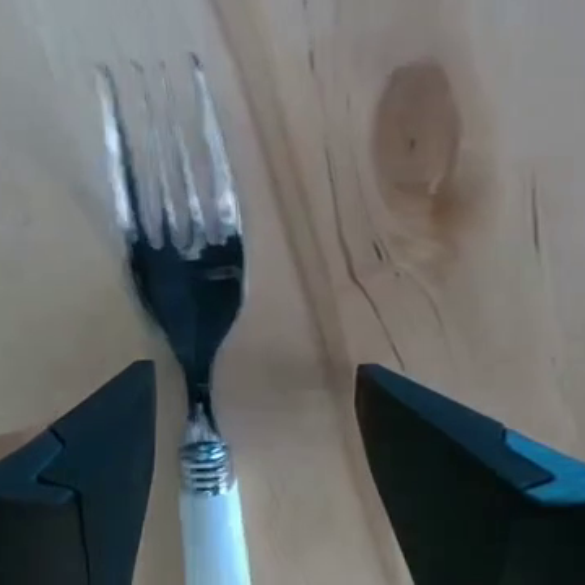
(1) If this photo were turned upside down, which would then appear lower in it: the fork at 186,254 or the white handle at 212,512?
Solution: the fork
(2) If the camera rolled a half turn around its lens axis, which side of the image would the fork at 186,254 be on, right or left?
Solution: right
